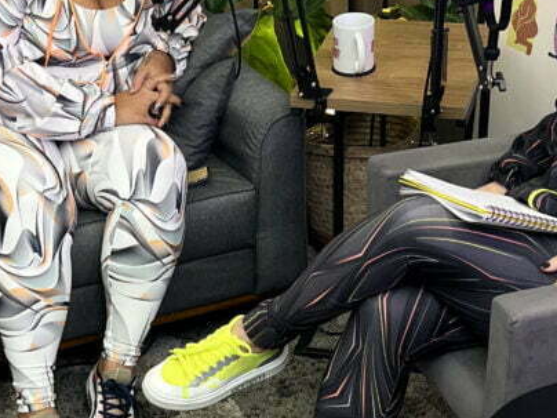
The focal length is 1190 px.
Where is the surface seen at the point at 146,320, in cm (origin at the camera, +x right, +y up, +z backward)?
(-27, -23, -244)

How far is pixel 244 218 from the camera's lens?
261 cm

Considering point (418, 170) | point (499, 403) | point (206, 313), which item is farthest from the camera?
point (206, 313)

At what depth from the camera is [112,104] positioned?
100 inches

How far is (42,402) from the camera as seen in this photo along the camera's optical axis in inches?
90.8

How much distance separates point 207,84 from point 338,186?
0.37 m

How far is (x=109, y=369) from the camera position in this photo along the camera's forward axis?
2.40 metres

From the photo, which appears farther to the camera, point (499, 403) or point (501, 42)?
point (501, 42)

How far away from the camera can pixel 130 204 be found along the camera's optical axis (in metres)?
2.41

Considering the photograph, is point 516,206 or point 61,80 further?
point 61,80

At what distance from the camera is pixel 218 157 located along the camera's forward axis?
8.98 ft

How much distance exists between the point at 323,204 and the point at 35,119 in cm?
83

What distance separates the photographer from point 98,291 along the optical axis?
2.49 m

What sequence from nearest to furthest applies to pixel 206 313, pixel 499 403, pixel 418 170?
pixel 499 403
pixel 418 170
pixel 206 313

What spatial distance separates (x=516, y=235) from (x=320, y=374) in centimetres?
76

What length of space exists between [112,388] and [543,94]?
1218 millimetres

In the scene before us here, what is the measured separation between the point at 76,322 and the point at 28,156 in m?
0.38

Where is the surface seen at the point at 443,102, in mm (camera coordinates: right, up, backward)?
(334, 216, -2475)

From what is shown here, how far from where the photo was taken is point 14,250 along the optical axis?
2282mm

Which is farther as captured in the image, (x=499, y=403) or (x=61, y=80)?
(x=61, y=80)

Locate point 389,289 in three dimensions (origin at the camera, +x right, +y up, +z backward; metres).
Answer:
(0.18, -0.13, -1.98)

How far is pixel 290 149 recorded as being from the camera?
2607mm

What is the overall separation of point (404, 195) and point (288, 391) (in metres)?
0.64
